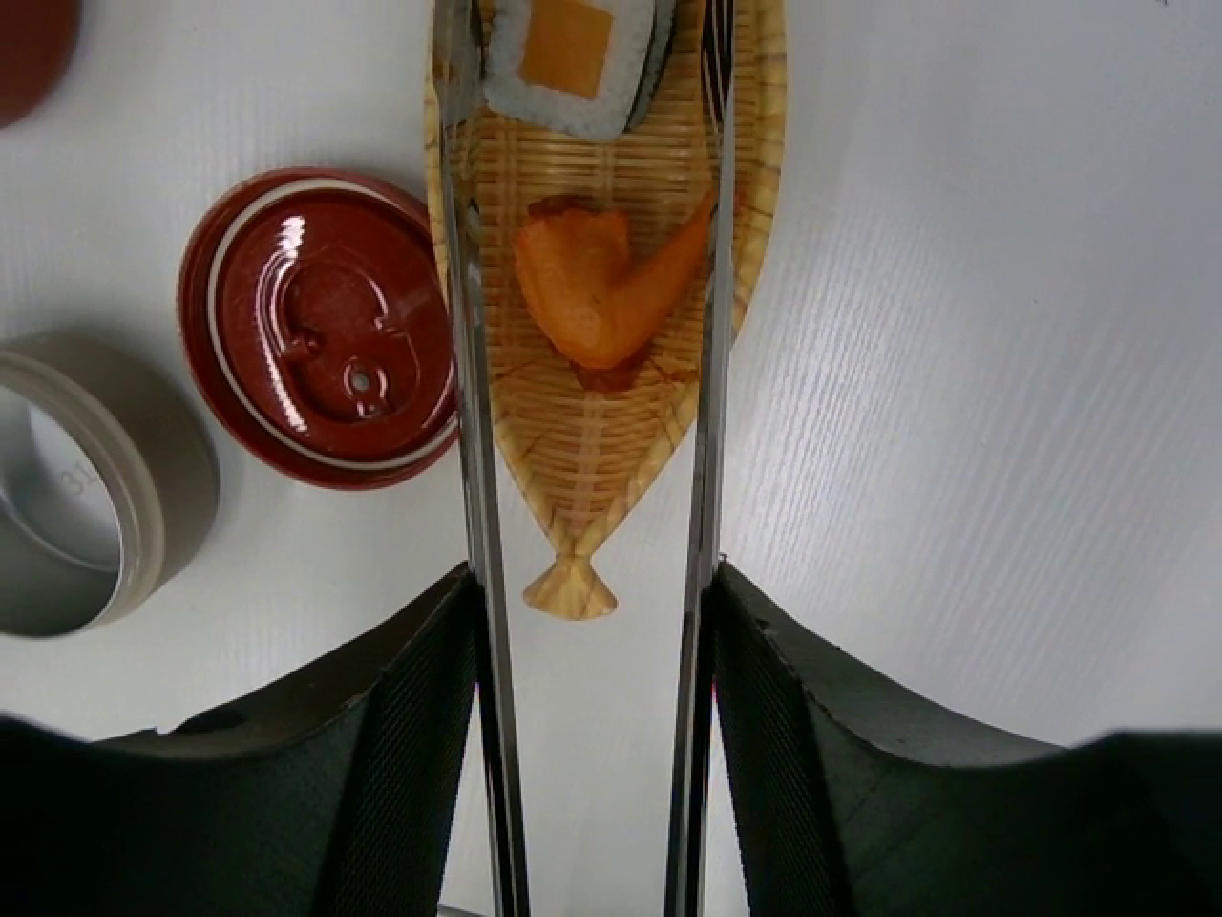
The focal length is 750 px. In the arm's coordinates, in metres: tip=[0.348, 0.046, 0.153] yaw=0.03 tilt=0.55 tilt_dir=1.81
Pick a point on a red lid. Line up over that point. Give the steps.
Red lid: at (312, 306)
Where the gripper would land: (637, 420)
Error right in the image ≈ -0.125 m
Error up in the image ≈ 0.032 m
Image right, in the arm's axes = (cos(yaw), sin(yaw)) = (cos(0.03), sin(0.03)) = (1.000, 0.030)
Image up, in the arm's axes = (-sin(yaw), cos(yaw)) = (-0.030, 1.000)
Move = error right × image right + error up × image up = -0.125 × (1.000, 0.030) + 0.032 × (-0.030, 1.000) = (-0.126, 0.028) m
New position = tip + move = (0.348, 0.046) + (-0.126, 0.028) = (0.222, 0.074) m
Distance to move = √((-0.126)² + 0.028²) = 0.129 m
Lined up before moving (within 0.02 m)? 0.129 ≥ 0.02, so no
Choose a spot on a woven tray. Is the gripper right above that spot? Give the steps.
Woven tray: at (583, 449)
Where the gripper would land: (637, 420)
Error right in the image ≈ -0.019 m
Error up in the image ≈ -0.012 m
Image right, in the arm's axes = (cos(yaw), sin(yaw)) = (cos(0.03), sin(0.03)) = (1.000, 0.030)
Image up, in the arm's axes = (-sin(yaw), cos(yaw)) = (-0.030, 1.000)
Move = error right × image right + error up × image up = -0.019 × (1.000, 0.030) + (-0.012) × (-0.030, 1.000) = (-0.019, -0.013) m
New position = tip + move = (0.348, 0.046) + (-0.019, -0.013) = (0.329, 0.033) m
Distance to move = √((-0.019)² + (-0.013)²) = 0.023 m
Lined up (within 0.02 m)? 0.023 ≥ 0.02, so no
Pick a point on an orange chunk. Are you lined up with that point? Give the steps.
Orange chunk: at (569, 33)
Where the gripper would land: (637, 420)
Error right in the image ≈ -0.018 m
Error up in the image ≈ 0.110 m
Image right, in the arm's axes = (cos(yaw), sin(yaw)) = (cos(0.03), sin(0.03)) = (1.000, 0.030)
Image up, in the arm's axes = (-sin(yaw), cos(yaw)) = (-0.030, 1.000)
Move = error right × image right + error up × image up = -0.018 × (1.000, 0.030) + 0.110 × (-0.030, 1.000) = (-0.021, 0.109) m
New position = tip + move = (0.348, 0.046) + (-0.021, 0.109) = (0.327, 0.155) m
Distance to move = √((-0.021)² + 0.109²) = 0.111 m
Lined up (within 0.02 m)? 0.111 ≥ 0.02, so no
